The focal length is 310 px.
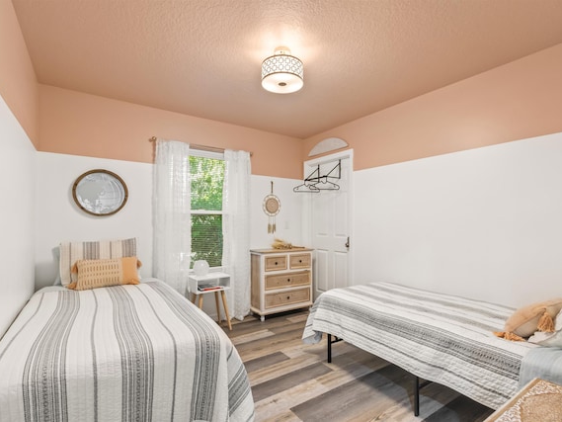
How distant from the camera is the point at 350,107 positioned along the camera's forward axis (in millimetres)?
3451

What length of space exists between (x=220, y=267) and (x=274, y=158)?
1.71 m

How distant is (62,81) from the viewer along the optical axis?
293 centimetres

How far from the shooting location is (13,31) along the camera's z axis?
195cm

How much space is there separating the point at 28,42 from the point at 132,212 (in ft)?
5.50

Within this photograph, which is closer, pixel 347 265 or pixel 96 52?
pixel 96 52

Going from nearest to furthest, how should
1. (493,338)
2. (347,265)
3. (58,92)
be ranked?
(493,338) < (58,92) < (347,265)

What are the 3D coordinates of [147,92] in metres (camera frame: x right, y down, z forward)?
(-1.33, -1.18, 3.12)

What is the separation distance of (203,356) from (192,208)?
2.49 meters

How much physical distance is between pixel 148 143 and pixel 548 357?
3.78 meters

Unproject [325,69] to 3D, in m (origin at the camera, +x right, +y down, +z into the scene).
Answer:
(0.38, -1.19, 2.59)

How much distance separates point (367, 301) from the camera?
2.50m

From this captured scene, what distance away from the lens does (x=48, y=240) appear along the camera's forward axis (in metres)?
2.99

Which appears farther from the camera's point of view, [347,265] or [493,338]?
[347,265]

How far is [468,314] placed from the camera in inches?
83.7

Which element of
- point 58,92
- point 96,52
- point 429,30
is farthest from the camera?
point 58,92

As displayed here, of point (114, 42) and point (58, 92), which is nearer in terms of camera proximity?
point (114, 42)

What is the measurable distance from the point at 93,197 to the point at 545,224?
399cm

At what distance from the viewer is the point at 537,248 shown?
2246mm

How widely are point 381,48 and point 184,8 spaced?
1.39m

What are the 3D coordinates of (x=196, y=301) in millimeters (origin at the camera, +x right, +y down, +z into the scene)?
(-1003, 1080, 3696)

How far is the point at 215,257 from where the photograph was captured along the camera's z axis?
3.97 meters

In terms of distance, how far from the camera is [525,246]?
231 centimetres
